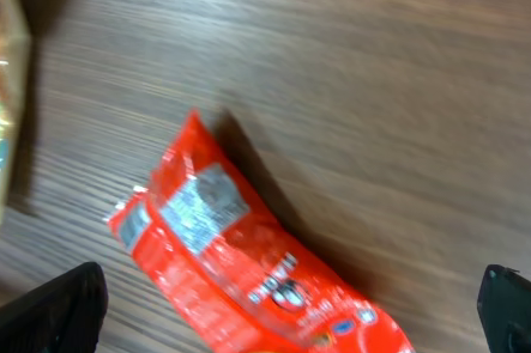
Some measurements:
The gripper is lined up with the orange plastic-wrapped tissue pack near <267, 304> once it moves 1.3 centimetres to the left and 8.6 centimetres down.
